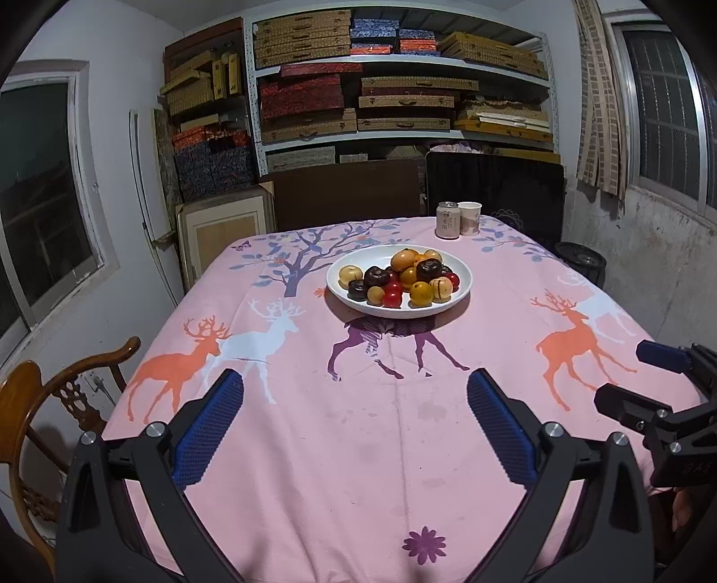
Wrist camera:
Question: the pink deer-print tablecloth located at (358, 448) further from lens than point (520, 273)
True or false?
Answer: false

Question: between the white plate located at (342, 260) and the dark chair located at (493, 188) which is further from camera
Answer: the dark chair

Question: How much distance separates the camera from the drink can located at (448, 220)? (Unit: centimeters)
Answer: approximately 66.9 centimeters

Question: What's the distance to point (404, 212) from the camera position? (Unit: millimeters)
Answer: approximately 1525 millimeters

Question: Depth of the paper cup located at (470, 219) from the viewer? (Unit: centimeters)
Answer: approximately 67.8 centimeters

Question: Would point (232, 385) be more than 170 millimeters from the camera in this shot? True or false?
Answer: false

